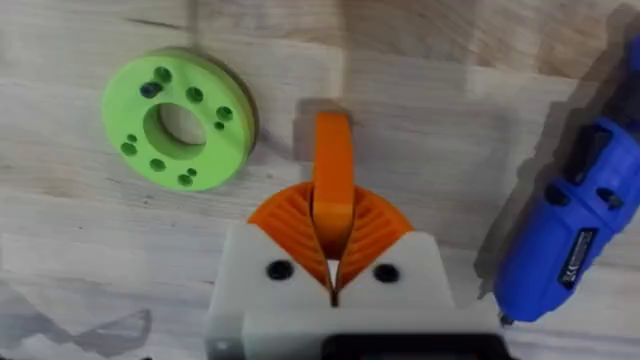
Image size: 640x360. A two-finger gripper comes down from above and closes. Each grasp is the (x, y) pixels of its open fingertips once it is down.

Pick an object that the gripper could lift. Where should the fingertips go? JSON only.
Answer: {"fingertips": [[107, 54], [182, 118]]}

